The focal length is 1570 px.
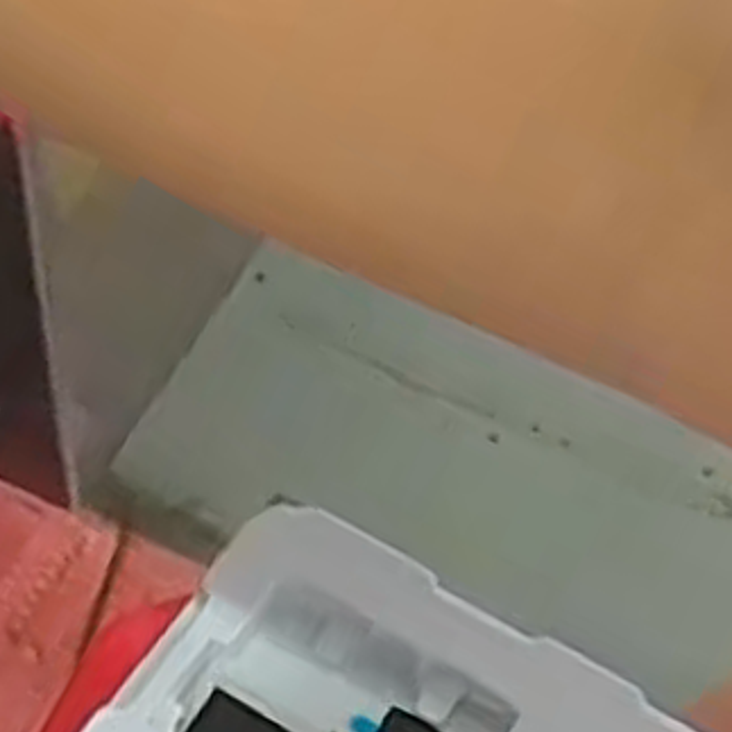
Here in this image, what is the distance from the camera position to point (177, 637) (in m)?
0.45

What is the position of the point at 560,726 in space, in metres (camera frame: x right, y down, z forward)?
(0.056, 0.103, 0.440)

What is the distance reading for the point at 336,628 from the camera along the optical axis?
1.505 feet

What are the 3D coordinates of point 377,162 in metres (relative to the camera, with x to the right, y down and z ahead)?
(0.001, -0.025, 0.202)

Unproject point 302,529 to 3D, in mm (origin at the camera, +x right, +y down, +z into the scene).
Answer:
(-19, 49, 467)

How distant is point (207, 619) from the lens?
45.4 cm

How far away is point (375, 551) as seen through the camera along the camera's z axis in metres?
0.47

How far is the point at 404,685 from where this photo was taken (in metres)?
0.45

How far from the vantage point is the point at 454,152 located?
19.7 cm

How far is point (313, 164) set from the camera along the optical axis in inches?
8.11

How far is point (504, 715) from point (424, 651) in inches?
1.17

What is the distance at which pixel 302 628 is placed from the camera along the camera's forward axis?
459 millimetres

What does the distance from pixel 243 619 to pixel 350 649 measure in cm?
3.3

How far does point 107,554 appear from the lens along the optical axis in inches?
41.41
